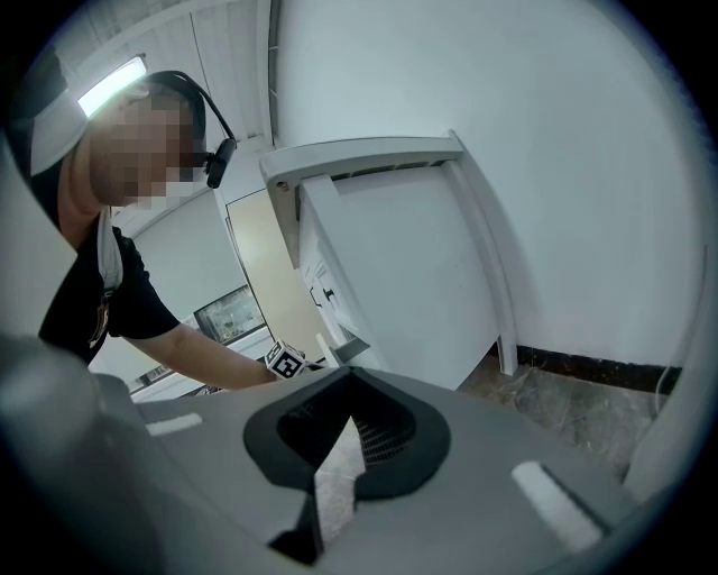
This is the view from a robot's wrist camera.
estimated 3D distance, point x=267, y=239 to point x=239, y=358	54 inches
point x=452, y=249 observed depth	15 inches
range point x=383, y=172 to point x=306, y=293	48 inches
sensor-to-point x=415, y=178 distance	14 inches
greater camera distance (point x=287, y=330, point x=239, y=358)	Point x=287, y=330
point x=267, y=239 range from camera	57 inches
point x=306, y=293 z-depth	55 inches
